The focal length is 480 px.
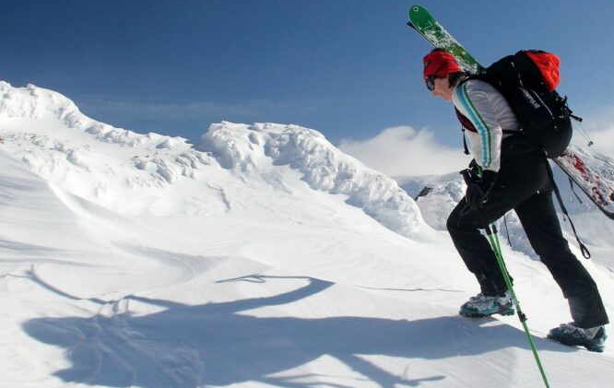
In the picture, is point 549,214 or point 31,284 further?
point 31,284

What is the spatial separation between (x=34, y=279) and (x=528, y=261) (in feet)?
28.2

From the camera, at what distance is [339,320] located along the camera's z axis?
3.85 m

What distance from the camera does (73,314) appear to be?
403cm

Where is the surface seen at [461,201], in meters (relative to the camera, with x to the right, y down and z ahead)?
(1.27, 0.06, 3.95)

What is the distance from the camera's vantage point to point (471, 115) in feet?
11.1

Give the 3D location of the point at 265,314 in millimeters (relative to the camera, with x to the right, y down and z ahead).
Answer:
(-341, 984, 3905)

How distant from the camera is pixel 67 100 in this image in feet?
76.9

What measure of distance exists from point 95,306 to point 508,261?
633cm

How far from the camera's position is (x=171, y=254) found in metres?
5.73

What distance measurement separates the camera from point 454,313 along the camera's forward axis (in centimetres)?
396

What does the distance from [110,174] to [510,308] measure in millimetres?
14017

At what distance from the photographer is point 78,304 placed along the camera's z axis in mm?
4262

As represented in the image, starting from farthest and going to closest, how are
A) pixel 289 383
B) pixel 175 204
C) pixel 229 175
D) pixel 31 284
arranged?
pixel 229 175
pixel 175 204
pixel 31 284
pixel 289 383

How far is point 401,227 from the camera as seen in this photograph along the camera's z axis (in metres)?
20.3

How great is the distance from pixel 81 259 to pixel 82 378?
2.68 meters

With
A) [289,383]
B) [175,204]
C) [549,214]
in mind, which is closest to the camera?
[289,383]

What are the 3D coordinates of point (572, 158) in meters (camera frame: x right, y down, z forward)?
(2.78, -0.38, 5.04)

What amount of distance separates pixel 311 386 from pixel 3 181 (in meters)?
5.25

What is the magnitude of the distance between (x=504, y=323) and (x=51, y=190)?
18.1ft

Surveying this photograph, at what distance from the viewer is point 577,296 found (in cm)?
344

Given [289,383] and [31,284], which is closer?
[289,383]

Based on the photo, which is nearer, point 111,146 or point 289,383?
point 289,383
